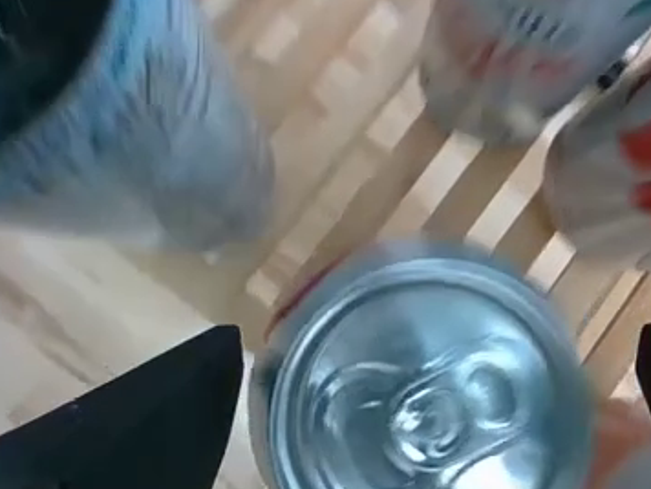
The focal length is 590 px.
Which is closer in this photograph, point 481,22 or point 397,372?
point 397,372

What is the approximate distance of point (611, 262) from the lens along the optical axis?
200 mm

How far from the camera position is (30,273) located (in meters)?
0.392

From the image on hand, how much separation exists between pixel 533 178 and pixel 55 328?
0.308 m

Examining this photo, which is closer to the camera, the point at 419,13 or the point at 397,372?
the point at 397,372

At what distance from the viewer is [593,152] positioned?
0.540ft

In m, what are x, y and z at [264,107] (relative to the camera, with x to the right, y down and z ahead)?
(-0.022, -0.051, 0.225)

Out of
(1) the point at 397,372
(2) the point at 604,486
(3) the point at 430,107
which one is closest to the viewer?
(1) the point at 397,372

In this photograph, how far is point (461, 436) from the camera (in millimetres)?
93

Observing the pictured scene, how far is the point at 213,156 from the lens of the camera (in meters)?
0.120

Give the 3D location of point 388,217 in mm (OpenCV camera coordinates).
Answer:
(24, -10, 221)

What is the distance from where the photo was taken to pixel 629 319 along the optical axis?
213 mm

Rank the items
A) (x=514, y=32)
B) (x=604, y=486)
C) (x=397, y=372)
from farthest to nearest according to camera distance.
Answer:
(x=604, y=486) → (x=514, y=32) → (x=397, y=372)

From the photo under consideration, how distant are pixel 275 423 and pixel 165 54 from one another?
0.056 metres

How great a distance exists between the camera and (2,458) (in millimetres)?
64

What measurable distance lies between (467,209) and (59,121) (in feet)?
0.562

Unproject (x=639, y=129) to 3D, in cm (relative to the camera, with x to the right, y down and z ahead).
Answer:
(7.7, -2.8, 13.7)

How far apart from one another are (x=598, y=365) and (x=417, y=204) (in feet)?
0.300

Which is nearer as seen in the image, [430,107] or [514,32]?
[514,32]

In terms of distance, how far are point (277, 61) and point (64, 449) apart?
184 millimetres

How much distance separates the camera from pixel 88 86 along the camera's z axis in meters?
0.070

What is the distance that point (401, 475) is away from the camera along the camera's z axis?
93 millimetres

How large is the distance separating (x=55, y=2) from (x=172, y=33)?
0.67 inches
